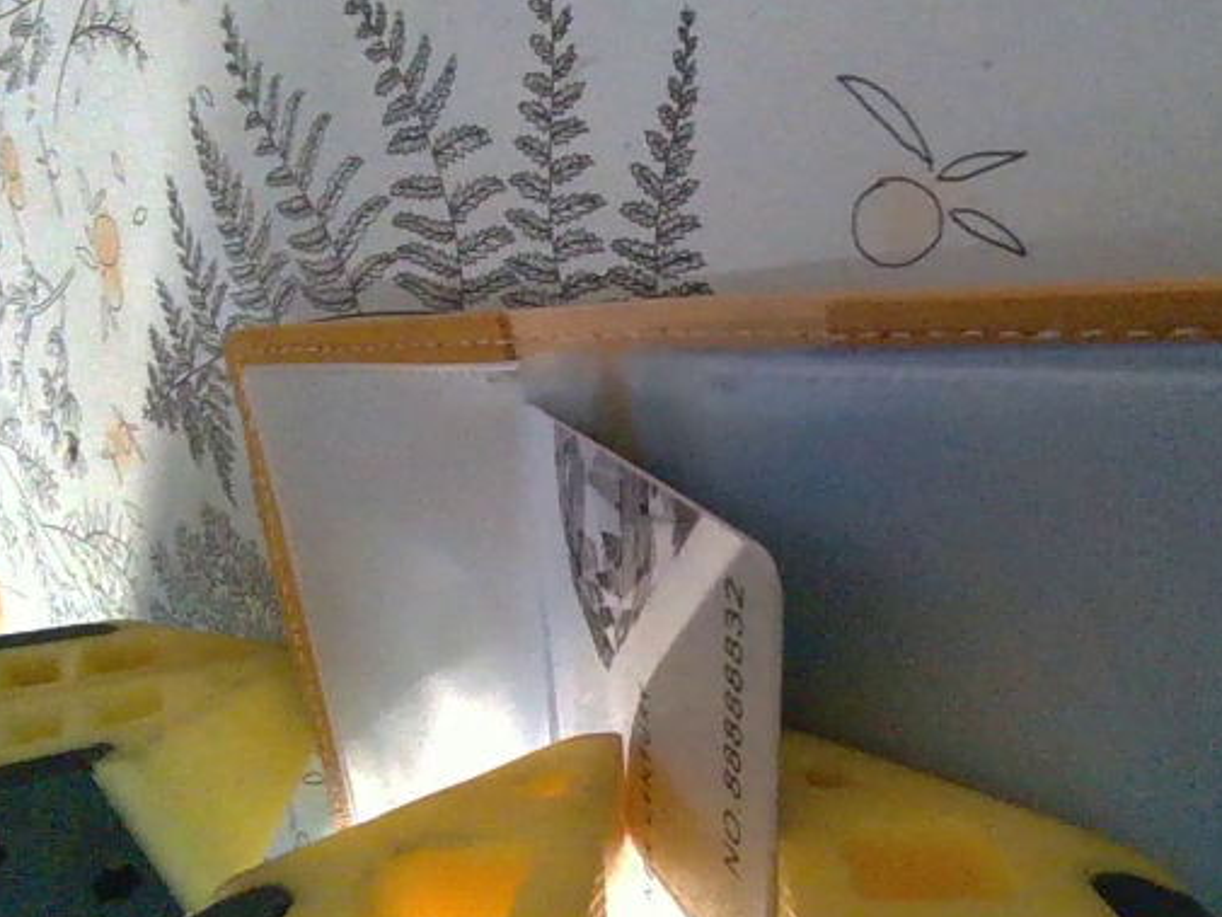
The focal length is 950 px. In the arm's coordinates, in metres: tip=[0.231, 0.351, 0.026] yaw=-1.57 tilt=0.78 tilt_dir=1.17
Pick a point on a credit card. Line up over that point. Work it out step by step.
Credit card: pixel (666, 639)
Where the gripper would land: (689, 780)
Gap right in the picture ≈ 0.004 m
Gap up in the picture ≈ 0.018 m
Picture right, in the arm's axes = (cos(yaw), sin(yaw)) = (cos(-1.57), sin(-1.57)) = (0.001, -1.000)
Picture up, in the arm's axes = (-sin(yaw), cos(yaw)) = (1.000, 0.001)
Move = gap right * picture right + gap up * picture up = 0.004 * (0.001, -1.000) + 0.018 * (1.000, 0.001) = (0.018, -0.004) m
Goal = tip + move = (0.231, 0.351) + (0.018, -0.004) = (0.249, 0.347) m
Length of the move = sqrt(0.018^2 + (-0.004)^2) = 0.018 m
Already lined up (within 0.02 m)? 0.018 < 0.02, so yes
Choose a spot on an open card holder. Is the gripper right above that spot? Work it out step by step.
Open card holder: pixel (1058, 567)
Where the gripper would land: (689, 780)
Gap right in the picture ≈ 0.032 m
Gap up in the picture ≈ 0.027 m
Picture right, in the arm's axes = (cos(yaw), sin(yaw)) = (cos(-1.57), sin(-1.57)) = (0.001, -1.000)
Picture up, in the arm's axes = (-sin(yaw), cos(yaw)) = (1.000, 0.001)
Move = gap right * picture right + gap up * picture up = 0.032 * (0.001, -1.000) + 0.027 * (1.000, 0.001) = (0.027, -0.032) m
Goal = tip + move = (0.231, 0.351) + (0.027, -0.032) = (0.258, 0.319) m
Length of the move = sqrt(0.027^2 + (-0.032)^2) = 0.042 m
Lined up (within 0.02 m)? 0.042 >= 0.02, so no
